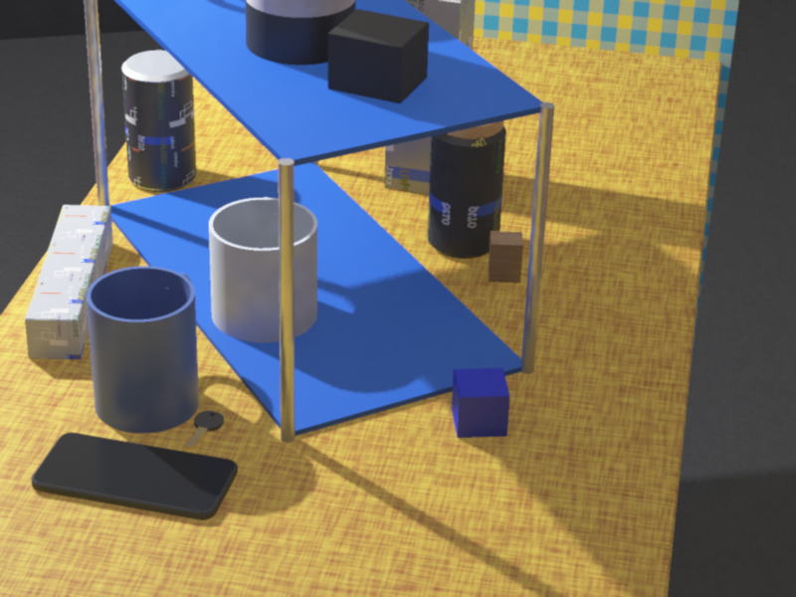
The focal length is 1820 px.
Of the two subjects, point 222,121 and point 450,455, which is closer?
point 450,455

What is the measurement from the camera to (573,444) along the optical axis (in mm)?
1419

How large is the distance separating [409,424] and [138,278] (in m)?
0.242

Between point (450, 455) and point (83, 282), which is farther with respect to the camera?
point (83, 282)

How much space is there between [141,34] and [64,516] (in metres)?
2.807

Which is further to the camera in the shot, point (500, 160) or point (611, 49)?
point (611, 49)

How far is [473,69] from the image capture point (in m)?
1.434

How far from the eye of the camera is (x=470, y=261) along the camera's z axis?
1.656m

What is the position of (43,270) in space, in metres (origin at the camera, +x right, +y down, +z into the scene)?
(-0.301, -0.024, 1.547)

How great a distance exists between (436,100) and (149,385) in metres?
0.308

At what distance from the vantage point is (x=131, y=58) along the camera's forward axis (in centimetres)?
172.2

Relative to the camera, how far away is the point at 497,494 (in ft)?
4.469

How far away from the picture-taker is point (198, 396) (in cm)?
144.8

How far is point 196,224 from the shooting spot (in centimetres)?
169.1

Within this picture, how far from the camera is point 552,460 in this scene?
1.400 meters

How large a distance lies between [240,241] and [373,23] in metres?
0.265

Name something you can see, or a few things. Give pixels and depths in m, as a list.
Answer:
- key (205,426): 1.420 m

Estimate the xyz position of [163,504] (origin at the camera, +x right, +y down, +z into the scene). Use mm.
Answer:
(-170, 150, 1328)
